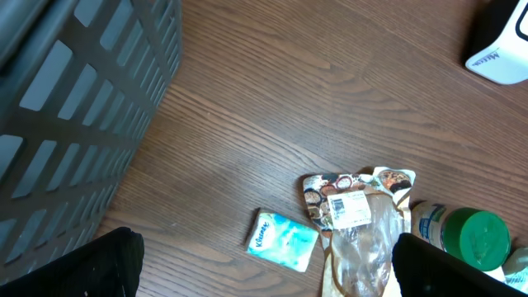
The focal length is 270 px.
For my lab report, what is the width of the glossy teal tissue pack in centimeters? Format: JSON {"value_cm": 5.1}
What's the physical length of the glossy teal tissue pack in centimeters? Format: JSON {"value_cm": 7.5}
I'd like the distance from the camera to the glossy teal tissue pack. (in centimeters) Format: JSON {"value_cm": 31.0}
